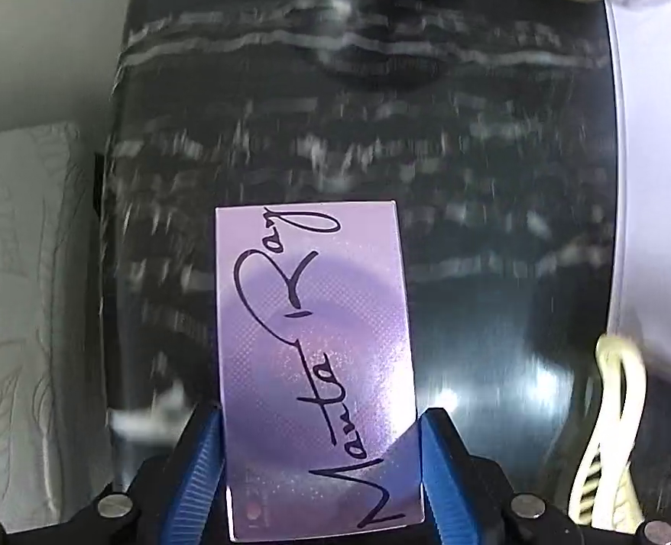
- The purple box located at x=315, y=343 — depth?
- 4.6 in.
- The black marble table located at x=510, y=205 — depth?
- 6.1 in.
- How much greater is the camera distance to point x=587, y=74 than to point x=398, y=336?
- 2.5 in.
- Tell me the distance from the viewpoint to point x=442, y=292.
- 5.6 in.
- Depth to point x=581, y=427, please.
- 5.4 in.
